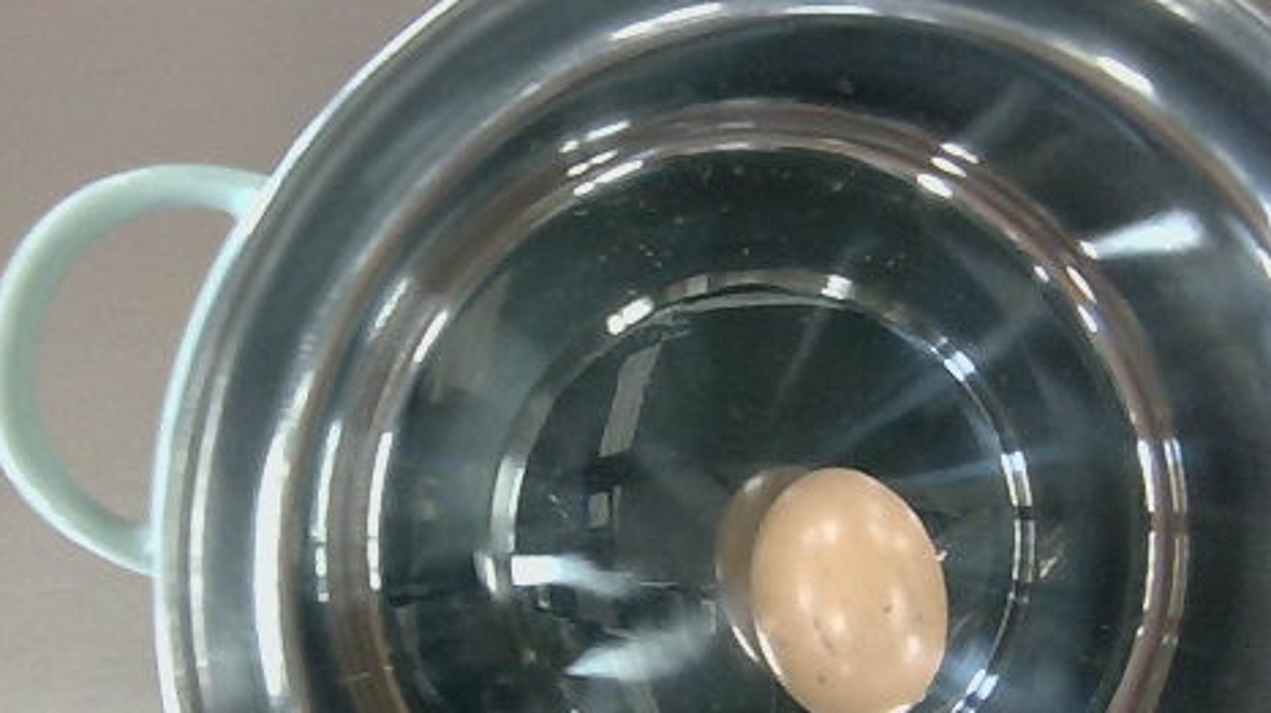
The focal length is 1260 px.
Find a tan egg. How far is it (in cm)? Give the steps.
Pixel: (850, 610)
Opposite edges: (749, 597), (945, 597)
Apparent span = 945 - 749 = 196 px
Real span ~ 4.1 cm
Distance = focal length * real span / apparent span = 1260 * 4.1 / 196 = 26.4 cm
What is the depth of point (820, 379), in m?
0.304
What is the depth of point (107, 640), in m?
0.325
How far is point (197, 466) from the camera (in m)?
0.205
